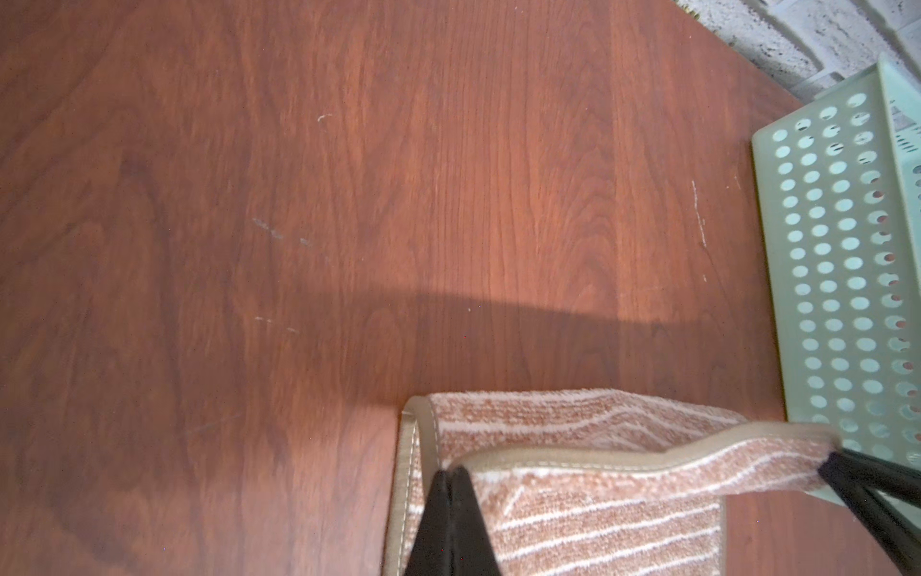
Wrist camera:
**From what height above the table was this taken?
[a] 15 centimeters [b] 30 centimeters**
[a]

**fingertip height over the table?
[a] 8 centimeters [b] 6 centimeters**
[b]

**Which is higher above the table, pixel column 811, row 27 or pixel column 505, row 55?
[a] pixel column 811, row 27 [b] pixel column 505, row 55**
[a]

